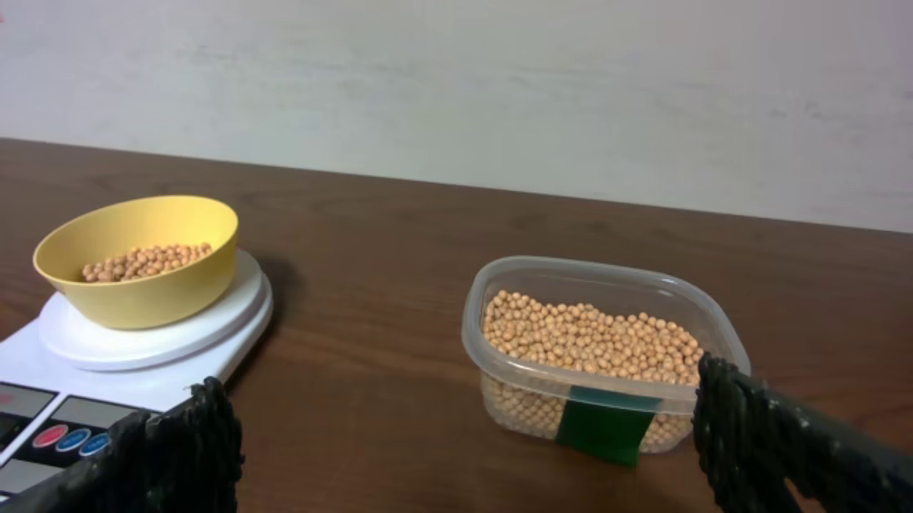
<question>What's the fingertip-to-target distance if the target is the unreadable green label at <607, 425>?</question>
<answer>18.9 centimetres</answer>
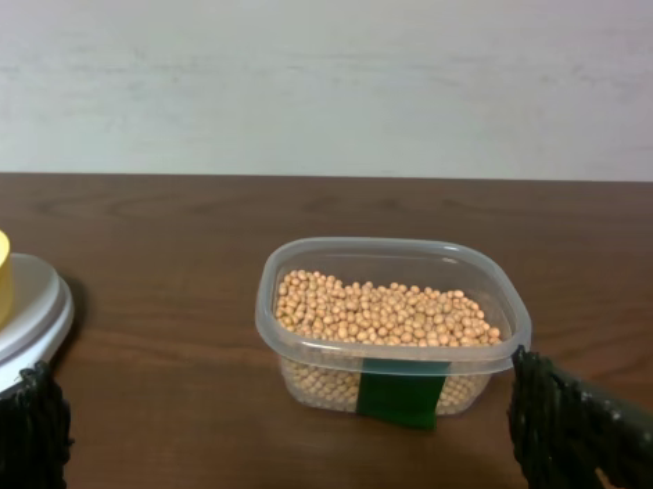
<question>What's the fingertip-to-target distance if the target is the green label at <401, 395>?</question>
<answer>18.9 centimetres</answer>
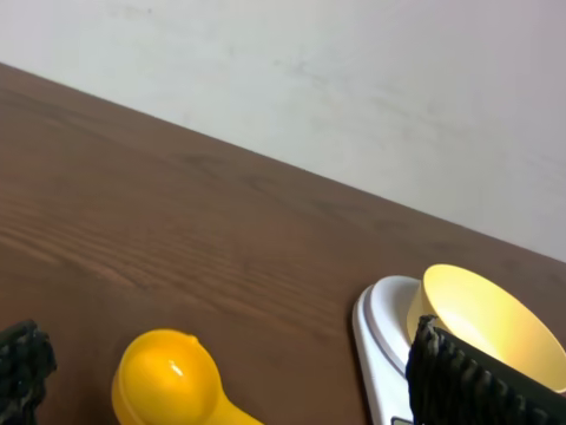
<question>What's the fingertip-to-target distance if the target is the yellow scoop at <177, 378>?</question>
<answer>16.9 centimetres</answer>
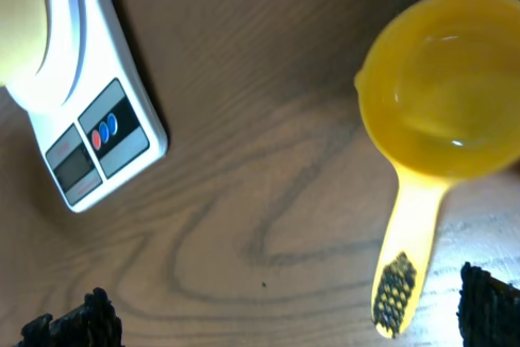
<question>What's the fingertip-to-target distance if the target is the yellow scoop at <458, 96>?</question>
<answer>11.6 centimetres</answer>
